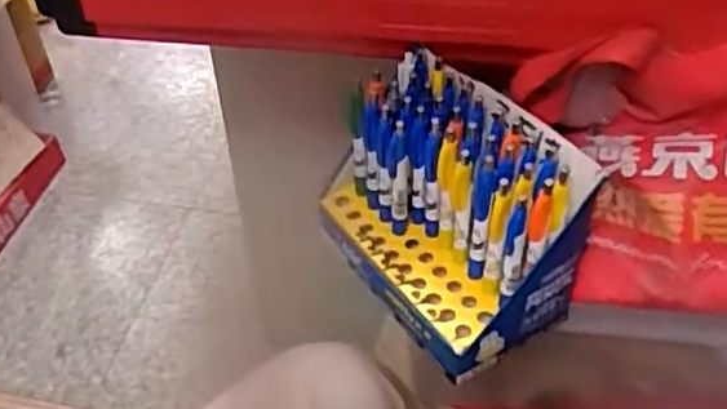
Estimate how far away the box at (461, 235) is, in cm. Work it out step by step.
Opposite edges: (357, 84), (566, 317)
Actual size ≈ 21.5 cm
Size in pixels = sqrt((566 - 357)^2 + (317 - 84)^2) = 313 px
Focal length ≈ 840 px
Distance from the camera = focal length * actual size / size in pixels = 840 * 21.5 / 313 = 57.7 cm
